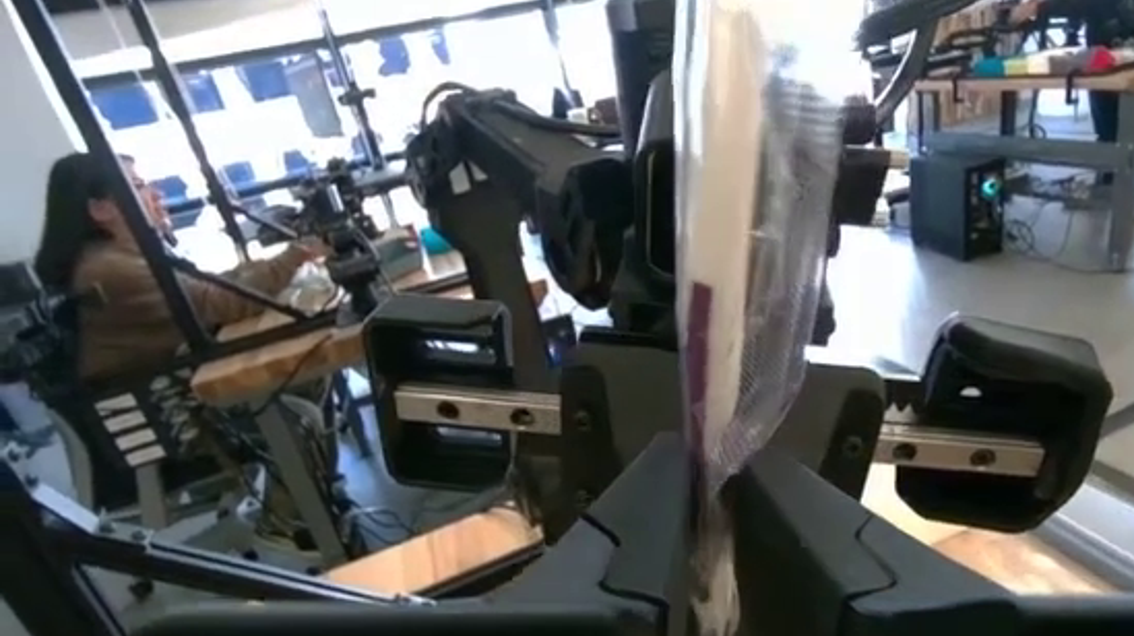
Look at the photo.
The camera's distance to the computer tower at (957, 195) comes out to three hundred twenty-seven centimetres.
Edge to edge, the computer tower at (957, 195) spans forty-six centimetres.
